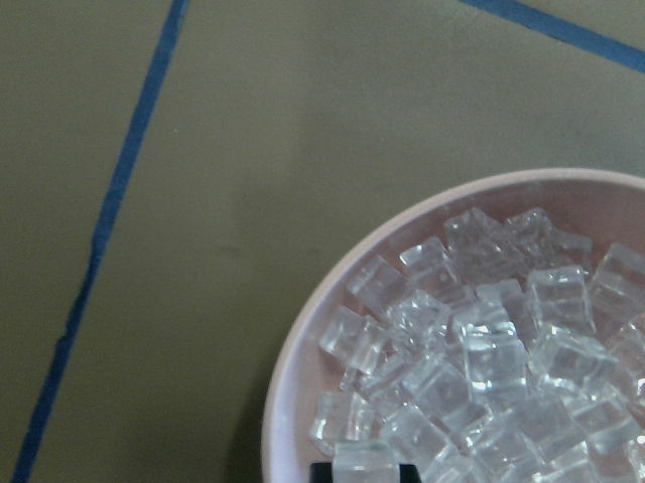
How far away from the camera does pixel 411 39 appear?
0.811 feet

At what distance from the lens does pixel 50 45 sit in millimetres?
256

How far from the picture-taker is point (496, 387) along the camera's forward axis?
0.19m

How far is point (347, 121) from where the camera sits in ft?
0.83

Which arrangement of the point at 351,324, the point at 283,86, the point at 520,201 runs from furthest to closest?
the point at 283,86 > the point at 351,324 > the point at 520,201

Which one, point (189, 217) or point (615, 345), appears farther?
point (189, 217)

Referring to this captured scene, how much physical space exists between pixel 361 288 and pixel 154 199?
131mm

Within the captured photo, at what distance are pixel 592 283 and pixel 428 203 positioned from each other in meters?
0.10

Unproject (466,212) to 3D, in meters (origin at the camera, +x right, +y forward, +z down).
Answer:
(0.061, 0.200, -0.012)

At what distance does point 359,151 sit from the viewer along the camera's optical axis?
0.25 meters

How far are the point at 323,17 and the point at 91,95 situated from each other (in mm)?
134

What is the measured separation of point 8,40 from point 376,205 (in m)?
0.22

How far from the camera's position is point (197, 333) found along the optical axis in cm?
26.5

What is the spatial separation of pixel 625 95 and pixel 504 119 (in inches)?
2.52

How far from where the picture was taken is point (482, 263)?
208 mm

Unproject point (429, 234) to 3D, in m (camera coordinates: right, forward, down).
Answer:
(0.047, 0.206, -0.002)

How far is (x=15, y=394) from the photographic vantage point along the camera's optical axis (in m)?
0.27

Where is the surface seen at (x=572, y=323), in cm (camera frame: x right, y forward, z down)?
(10.7, 20.0, 3.6)

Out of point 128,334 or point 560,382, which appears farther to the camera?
point 128,334

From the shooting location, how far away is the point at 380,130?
0.25 meters

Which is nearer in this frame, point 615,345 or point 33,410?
point 615,345

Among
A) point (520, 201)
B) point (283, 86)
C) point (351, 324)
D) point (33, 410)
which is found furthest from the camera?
point (33, 410)

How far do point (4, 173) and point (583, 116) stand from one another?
32.0cm
